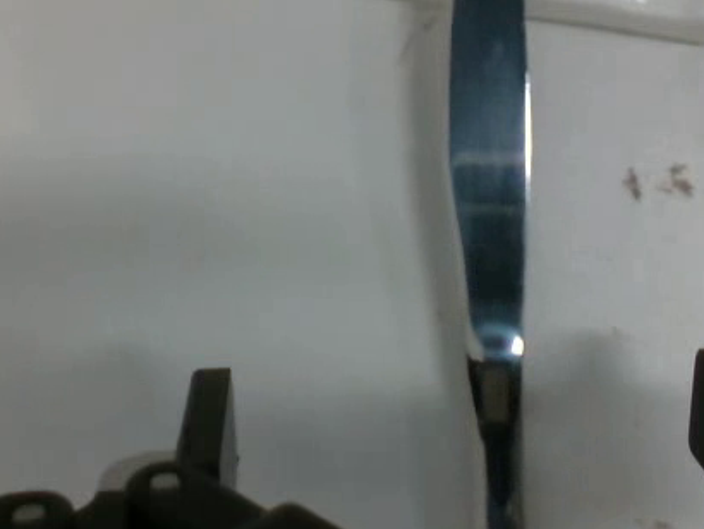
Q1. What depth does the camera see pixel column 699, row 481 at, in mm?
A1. The camera is 228 mm from pixel column 699, row 481.

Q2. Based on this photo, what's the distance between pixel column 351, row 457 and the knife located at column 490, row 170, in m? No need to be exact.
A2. That's roughly 0.07 m.

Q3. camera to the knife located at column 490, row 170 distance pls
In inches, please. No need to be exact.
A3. It's about 9 in away.

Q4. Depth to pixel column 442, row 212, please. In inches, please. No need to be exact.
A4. 9 in.

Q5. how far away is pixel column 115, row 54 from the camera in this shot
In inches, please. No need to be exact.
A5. It's roughly 9 in from the lens.

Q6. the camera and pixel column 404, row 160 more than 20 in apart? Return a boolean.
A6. false

